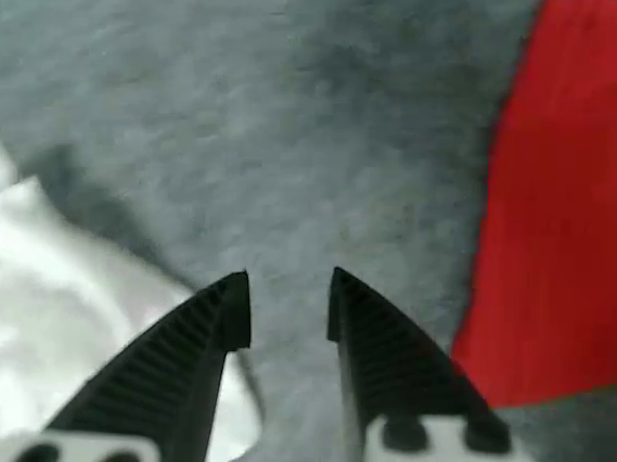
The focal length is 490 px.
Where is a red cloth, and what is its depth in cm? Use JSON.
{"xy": [543, 332], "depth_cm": 20.3}
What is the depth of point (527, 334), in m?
0.204
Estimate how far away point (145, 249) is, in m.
0.230
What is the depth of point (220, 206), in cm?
22.4
